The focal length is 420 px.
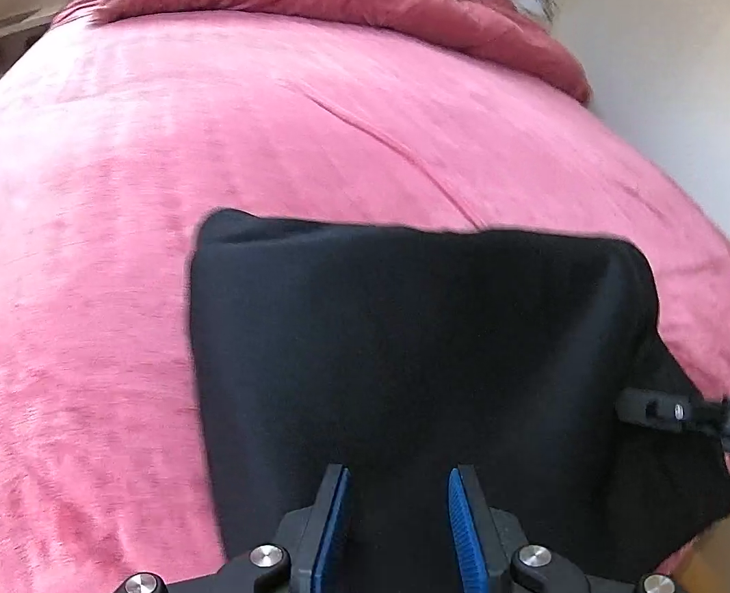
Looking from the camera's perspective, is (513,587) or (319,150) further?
(319,150)

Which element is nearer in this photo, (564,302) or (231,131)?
(564,302)

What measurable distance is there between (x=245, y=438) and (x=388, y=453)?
5.4 centimetres

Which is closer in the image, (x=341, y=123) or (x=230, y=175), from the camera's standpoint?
(x=230, y=175)

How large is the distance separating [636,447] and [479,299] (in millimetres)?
133

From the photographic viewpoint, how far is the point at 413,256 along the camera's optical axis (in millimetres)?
193

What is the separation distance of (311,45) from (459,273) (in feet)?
2.304

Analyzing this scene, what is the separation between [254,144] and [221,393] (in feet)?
0.968

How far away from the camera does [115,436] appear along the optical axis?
6.91 inches

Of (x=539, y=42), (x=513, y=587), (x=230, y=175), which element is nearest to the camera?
(x=513, y=587)

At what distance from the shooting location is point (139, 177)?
0.307 m

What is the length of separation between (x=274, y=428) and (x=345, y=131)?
0.385 m

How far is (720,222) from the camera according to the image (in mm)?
1140

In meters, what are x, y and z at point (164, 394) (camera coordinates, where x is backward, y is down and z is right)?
(-0.197, 0.048, -0.106)

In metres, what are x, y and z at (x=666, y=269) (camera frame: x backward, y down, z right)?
(-0.497, -0.056, 0.438)

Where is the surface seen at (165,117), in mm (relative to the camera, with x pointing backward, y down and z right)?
(-383, -197, -213)

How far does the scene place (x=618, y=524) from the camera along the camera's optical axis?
164 millimetres

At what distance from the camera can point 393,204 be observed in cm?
36.6

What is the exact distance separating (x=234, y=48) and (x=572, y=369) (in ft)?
2.259

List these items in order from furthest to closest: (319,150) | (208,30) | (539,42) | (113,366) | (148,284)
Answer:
(539,42)
(208,30)
(319,150)
(148,284)
(113,366)

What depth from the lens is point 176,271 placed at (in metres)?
0.253

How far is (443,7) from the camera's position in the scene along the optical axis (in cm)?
97.3

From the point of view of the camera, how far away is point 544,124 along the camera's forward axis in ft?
2.474
